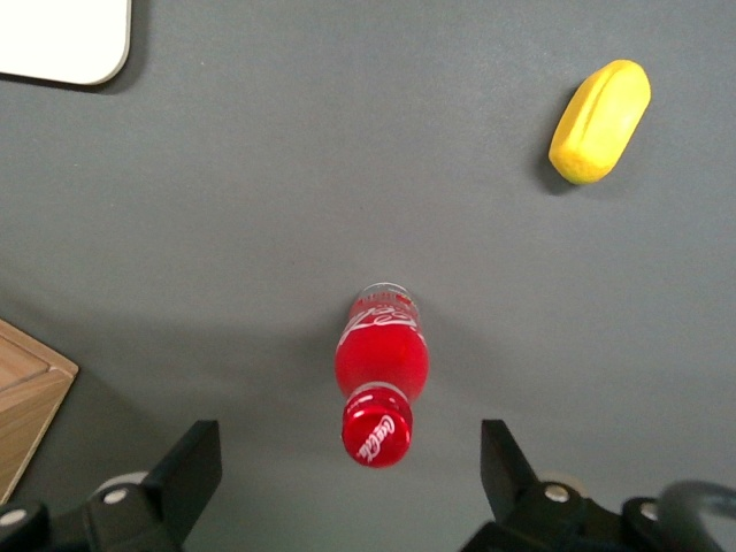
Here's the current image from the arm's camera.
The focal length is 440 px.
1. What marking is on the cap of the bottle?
White cursive lettering
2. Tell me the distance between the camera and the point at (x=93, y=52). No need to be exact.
Around 32 centimeters.
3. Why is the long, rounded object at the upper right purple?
It isn't purple; it's yellow.
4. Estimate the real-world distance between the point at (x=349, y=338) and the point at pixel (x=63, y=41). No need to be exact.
Just about 31 centimeters.
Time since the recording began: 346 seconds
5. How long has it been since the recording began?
It has been 346 seconds since the recording began.
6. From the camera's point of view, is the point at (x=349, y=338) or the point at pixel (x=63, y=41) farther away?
The point at pixel (x=63, y=41) is further.
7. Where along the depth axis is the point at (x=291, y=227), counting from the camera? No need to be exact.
The camera is 34 centimeters from the point at (x=291, y=227).
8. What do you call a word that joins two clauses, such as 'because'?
A word that joins two clauses is called a conjunction.
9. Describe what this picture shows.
A grey surface seen from above holds a red soda bottle, a yellow rounded object, part of a white item and part of a wooden item, with black gripper fingers at the bottom edge.
